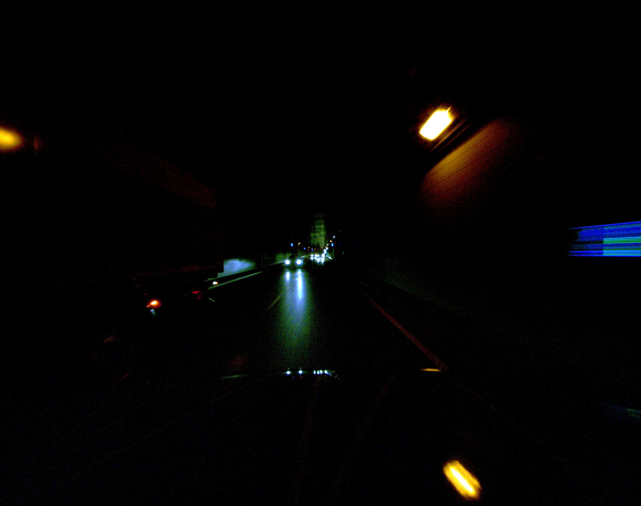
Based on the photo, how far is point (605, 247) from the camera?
7.05ft

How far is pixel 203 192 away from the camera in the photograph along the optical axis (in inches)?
161

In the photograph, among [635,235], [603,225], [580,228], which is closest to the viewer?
[635,235]

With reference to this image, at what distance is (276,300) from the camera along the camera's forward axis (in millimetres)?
8058

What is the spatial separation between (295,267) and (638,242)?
82.7 feet

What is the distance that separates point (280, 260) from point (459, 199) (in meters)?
30.4

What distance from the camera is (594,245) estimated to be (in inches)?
88.6

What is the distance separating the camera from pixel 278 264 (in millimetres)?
30640

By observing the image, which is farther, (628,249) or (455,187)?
(455,187)

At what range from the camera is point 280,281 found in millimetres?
13501

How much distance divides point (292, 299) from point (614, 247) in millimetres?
7388

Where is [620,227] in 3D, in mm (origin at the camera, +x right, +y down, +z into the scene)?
(2716, -257, 2050)

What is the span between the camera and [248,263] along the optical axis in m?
18.7

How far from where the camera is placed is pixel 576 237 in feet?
7.90

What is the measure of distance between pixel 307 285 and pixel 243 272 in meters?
8.11

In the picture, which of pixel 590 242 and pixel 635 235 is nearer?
pixel 635 235

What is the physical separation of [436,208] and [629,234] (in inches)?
137

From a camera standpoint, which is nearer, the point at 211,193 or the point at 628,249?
the point at 628,249

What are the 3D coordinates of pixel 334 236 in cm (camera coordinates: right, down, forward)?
(216, -313, 3779)

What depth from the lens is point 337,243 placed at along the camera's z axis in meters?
38.3

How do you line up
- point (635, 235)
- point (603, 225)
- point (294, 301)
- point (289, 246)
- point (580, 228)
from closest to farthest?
point (635, 235), point (603, 225), point (580, 228), point (294, 301), point (289, 246)

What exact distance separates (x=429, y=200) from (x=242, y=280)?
12.1 meters

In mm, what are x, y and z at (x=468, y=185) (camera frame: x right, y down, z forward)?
(2796, -1331, 4297)
